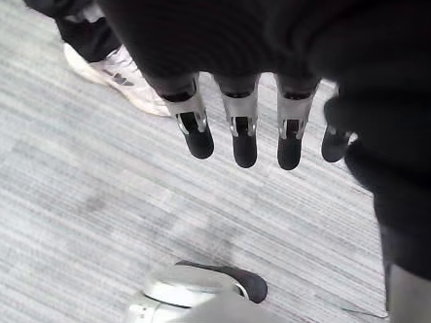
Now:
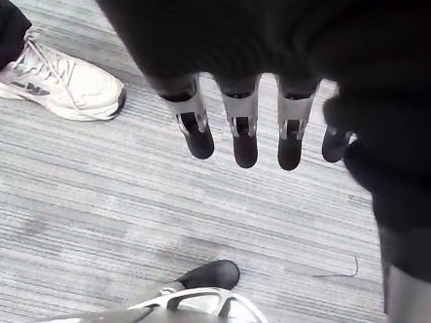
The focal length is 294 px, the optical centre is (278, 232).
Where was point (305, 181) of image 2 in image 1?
[352, 210]
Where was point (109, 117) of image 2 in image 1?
hidden
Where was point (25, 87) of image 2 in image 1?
[113, 75]
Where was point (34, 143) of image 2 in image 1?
[110, 127]
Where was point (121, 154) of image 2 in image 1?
[184, 151]
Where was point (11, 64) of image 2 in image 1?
[108, 55]
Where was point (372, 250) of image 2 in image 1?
hidden
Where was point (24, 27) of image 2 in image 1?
hidden
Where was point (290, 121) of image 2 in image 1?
on the gripper
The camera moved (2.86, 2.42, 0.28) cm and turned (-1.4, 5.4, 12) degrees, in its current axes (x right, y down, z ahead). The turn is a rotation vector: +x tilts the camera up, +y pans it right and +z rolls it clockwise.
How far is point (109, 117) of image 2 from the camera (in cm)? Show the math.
Match in image 1: hidden, so can't triangulate
Depth ≈ 62.2 cm
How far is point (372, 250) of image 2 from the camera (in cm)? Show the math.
Match in image 1: hidden, so can't triangulate
Depth ≈ 65.9 cm
